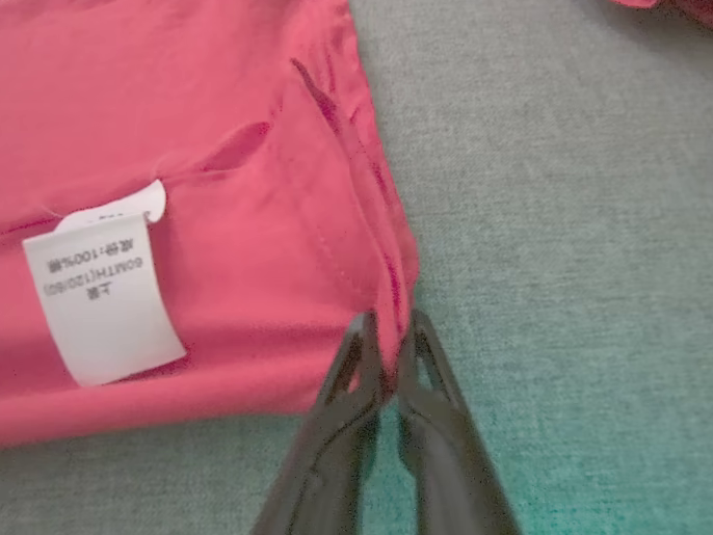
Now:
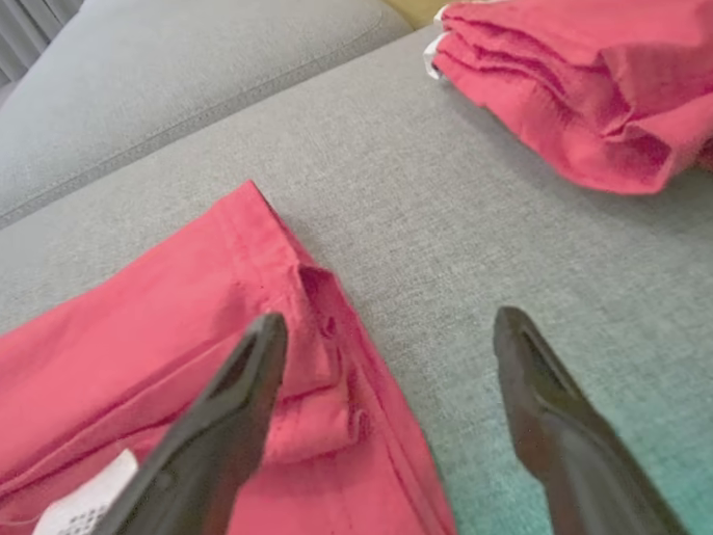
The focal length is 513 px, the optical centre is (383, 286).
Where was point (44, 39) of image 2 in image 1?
out of view
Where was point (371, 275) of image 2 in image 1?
[420, 20]
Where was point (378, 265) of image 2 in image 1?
[428, 15]
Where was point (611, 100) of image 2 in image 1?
out of view
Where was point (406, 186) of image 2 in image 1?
out of view
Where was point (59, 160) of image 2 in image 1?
out of view
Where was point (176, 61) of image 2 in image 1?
out of view
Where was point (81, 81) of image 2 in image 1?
out of view
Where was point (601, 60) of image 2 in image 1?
out of view
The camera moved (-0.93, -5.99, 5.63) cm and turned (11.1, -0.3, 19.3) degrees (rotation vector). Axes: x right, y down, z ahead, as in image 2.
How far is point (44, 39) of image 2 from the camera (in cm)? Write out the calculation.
In image 1: out of view, so can't triangulate
Depth by eye ~ 299.3 cm
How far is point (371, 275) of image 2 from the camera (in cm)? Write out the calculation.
In image 1: (420, 20)
Lens distortion: small
Without the rotation = (420, 20) rotated by (-11.1, 0.3, -19.3) degrees = (352, 136)
Shift in y = 136 - 275 = -139 px
Pixels from centre = 136 - 286 = -150 px
Depth = (focal length * move down - pixels from centre * move ahead) / shift = (513 * (-5.99) - (-150) * 5.63) / (-139) = (-3072.87 - (-844.5)) / (-139) = -2228.37 / (-139) = 16.0 cm
